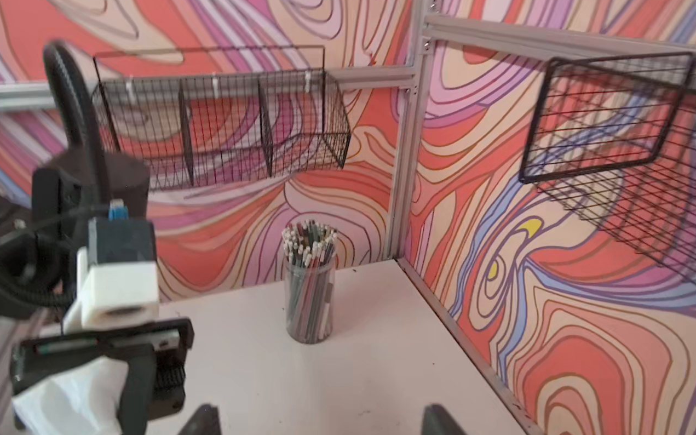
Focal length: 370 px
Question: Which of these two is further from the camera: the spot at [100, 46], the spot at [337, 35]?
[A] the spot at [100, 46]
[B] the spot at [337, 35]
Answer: B

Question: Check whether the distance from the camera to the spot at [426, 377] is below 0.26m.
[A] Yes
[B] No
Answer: B

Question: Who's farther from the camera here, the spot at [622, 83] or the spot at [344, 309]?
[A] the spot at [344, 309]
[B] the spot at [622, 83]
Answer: A

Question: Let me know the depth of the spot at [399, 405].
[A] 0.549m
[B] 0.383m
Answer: A

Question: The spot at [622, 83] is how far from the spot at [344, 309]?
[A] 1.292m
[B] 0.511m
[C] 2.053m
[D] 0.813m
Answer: B

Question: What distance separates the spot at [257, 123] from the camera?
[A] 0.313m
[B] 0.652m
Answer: B

